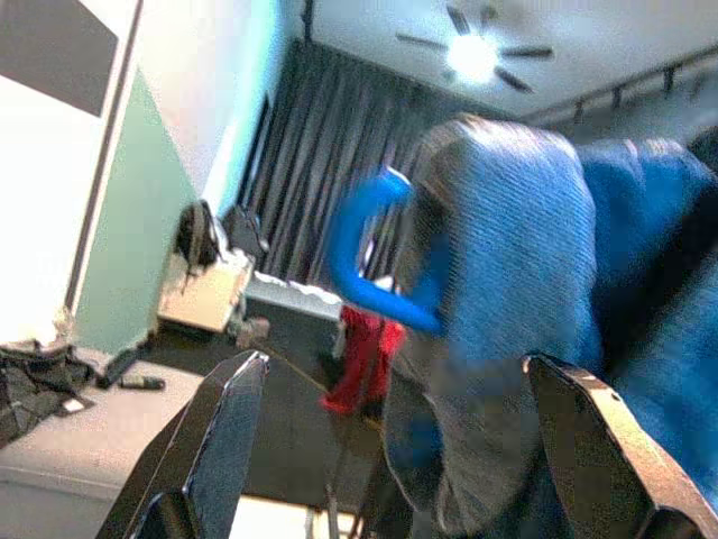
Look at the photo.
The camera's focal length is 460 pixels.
What is the direct line distance between pixel [592, 503] and pixel [565, 499] (cm)?
Answer:
About 0.9 centimetres.
What distance is pixel [531, 464] from the camera at (cm)?
Answer:
About 11.5 centimetres.
What's the depth to pixel [592, 503] (cm)?
Answer:
About 8.1 centimetres.
Looking at this photo, what's the depth of pixel [43, 422] (cm)?
Answer:
About 94.6 centimetres.
How far from the camera would you say pixel [588, 338] is (cm)?
Answer:
About 11.4 centimetres.
Which is more close to camera, pixel [67, 17] or pixel [565, 499]?
Answer:
Pixel [565, 499].
does the camera sit more than 4.3 centimetres from pixel [465, 135]
Answer:
Yes.
